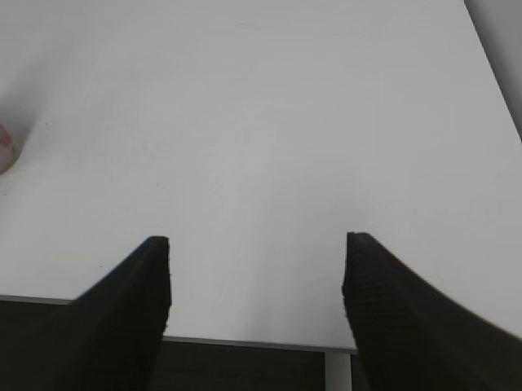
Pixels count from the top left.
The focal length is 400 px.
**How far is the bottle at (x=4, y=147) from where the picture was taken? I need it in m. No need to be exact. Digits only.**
0.43

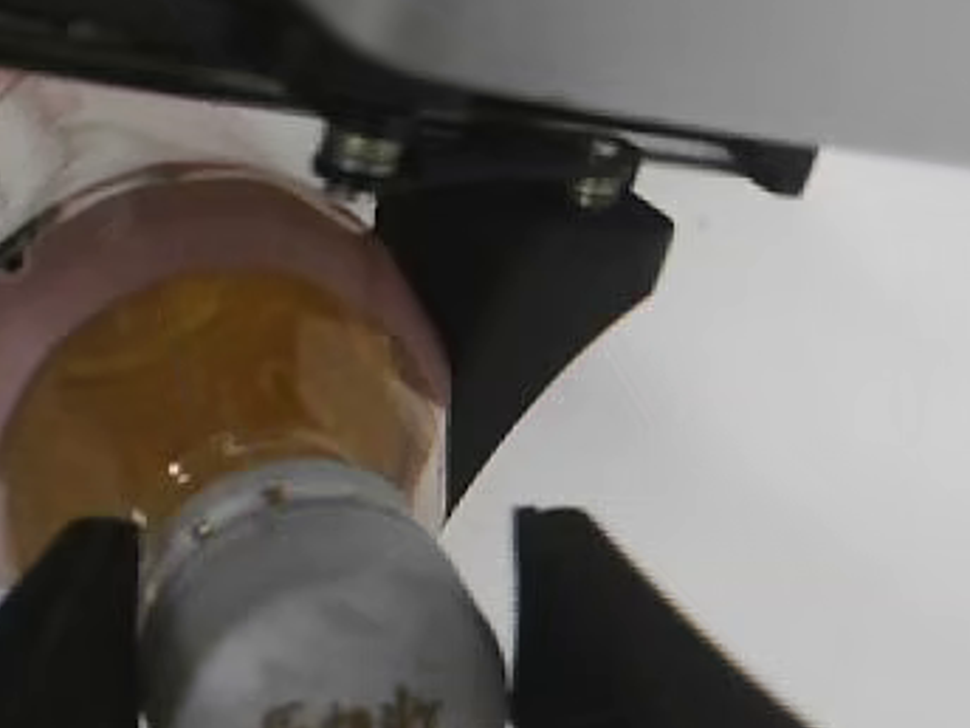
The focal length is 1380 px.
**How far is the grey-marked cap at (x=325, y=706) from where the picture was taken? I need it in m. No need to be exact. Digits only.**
0.10

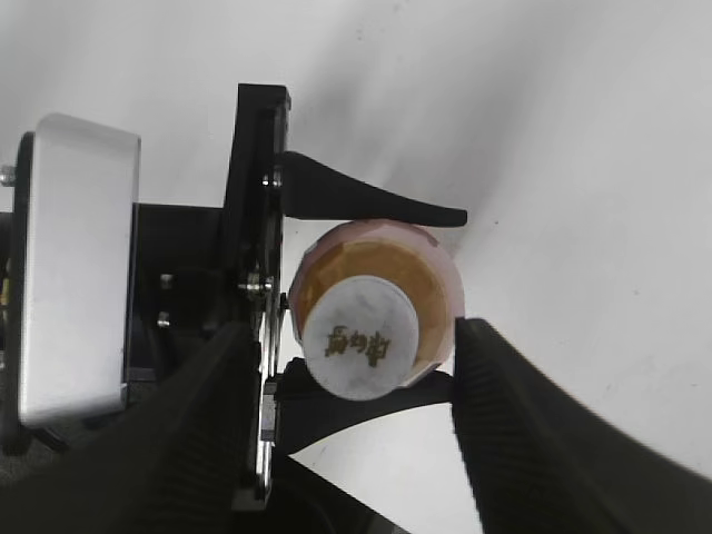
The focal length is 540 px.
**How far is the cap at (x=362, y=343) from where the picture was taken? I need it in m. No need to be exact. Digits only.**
0.13

